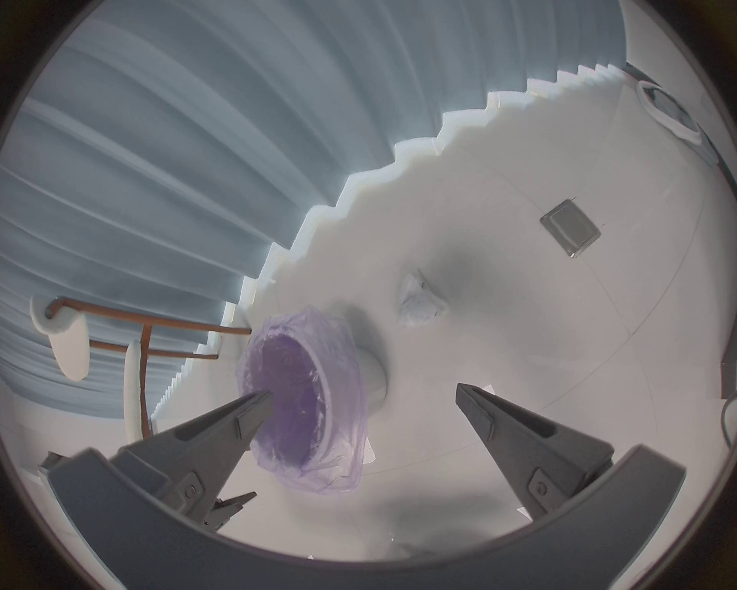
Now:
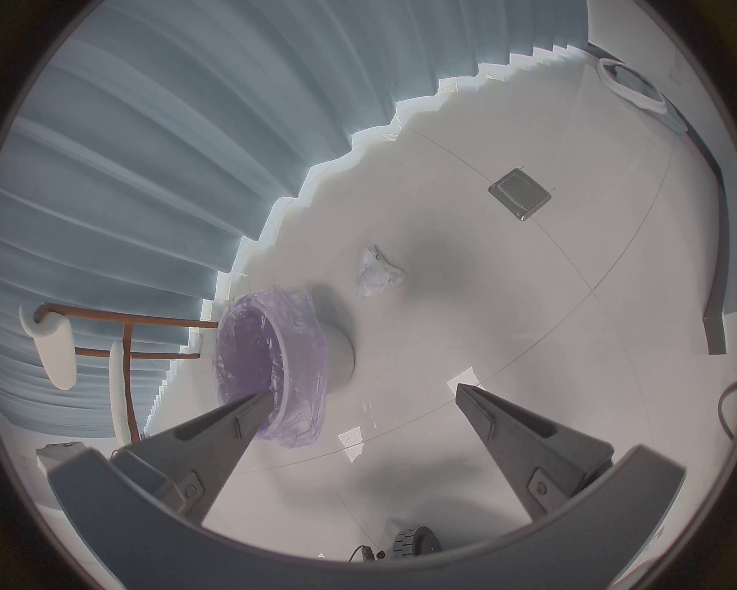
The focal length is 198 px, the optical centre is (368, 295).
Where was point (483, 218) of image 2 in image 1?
[533, 252]
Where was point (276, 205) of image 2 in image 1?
[311, 213]
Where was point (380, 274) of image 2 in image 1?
[426, 306]
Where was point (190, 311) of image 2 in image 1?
[212, 313]
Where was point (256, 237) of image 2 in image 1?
[287, 246]
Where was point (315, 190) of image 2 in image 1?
[353, 201]
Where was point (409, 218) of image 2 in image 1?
[456, 244]
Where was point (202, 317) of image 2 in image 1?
[223, 321]
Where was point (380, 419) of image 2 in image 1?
[407, 450]
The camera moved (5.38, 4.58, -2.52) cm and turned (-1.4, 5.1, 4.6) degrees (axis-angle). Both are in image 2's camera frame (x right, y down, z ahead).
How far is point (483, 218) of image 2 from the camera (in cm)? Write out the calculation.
Same point in image 1: (533, 252)
Lens distortion: too large to triangulate
Depth ≈ 40.0 cm
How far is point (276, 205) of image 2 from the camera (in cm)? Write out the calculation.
Same point in image 1: (311, 213)
Lens distortion: too large to triangulate
Depth ≈ 68.6 cm
